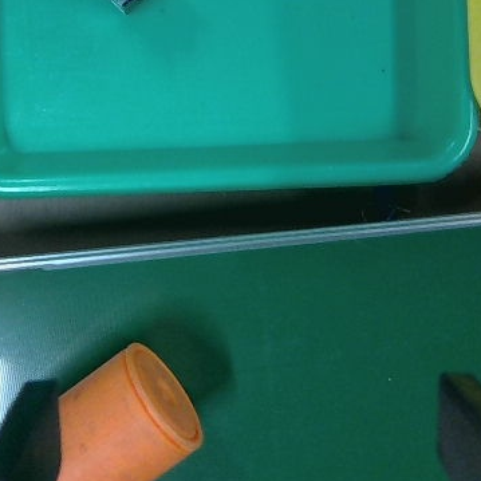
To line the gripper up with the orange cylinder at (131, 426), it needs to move 3.6 centimetres to the left.
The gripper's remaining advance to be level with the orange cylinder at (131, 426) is 6.2 centimetres.
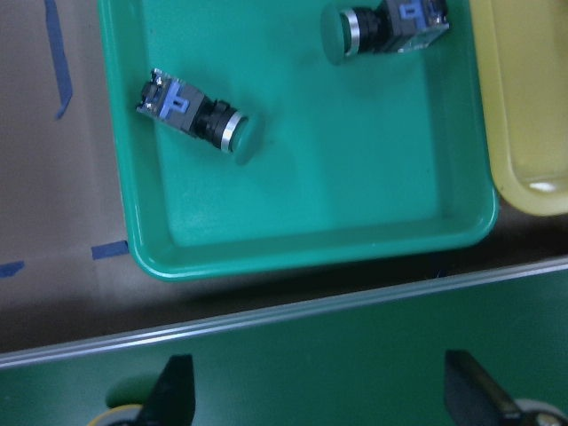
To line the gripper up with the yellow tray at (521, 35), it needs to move 15.8 centimetres to the right.
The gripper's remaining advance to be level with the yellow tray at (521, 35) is 15.7 centimetres.
